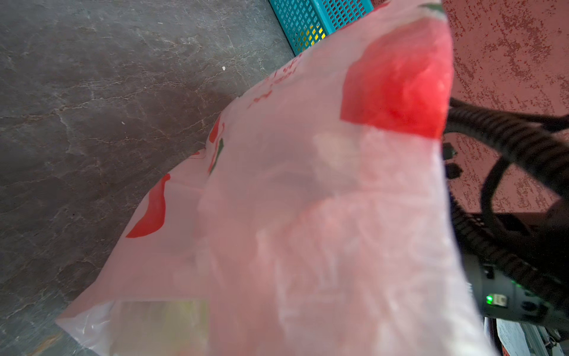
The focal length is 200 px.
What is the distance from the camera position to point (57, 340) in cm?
16.3

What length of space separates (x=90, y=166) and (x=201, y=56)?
20.9 centimetres

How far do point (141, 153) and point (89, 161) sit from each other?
45mm

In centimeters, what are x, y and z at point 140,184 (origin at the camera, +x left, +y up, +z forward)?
(15.8, -0.8, 22.3)

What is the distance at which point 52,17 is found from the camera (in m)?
0.219

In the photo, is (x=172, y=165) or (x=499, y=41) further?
(x=499, y=41)

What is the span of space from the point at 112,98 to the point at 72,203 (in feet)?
0.375

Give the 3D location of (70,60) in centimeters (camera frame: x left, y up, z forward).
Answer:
(23.1, 11.9, 21.8)

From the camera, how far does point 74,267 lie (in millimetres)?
179

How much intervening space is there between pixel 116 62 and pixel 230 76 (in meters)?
0.146

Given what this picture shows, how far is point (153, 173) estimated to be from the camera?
0.233 metres

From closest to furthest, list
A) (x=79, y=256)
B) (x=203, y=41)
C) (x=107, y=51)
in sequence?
(x=79, y=256), (x=107, y=51), (x=203, y=41)

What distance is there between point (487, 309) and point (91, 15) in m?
0.440

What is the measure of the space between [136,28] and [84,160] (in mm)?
183

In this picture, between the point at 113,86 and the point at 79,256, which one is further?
the point at 113,86

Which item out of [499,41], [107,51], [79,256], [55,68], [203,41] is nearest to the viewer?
[79,256]

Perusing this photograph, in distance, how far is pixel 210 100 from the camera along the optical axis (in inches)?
11.74

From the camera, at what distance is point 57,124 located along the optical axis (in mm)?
198

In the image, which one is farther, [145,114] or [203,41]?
[203,41]

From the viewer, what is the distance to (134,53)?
0.257 meters

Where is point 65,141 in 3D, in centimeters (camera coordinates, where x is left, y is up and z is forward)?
(21.5, 3.2, 19.8)

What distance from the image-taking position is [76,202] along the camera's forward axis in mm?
191

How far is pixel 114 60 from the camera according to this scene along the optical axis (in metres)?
0.242
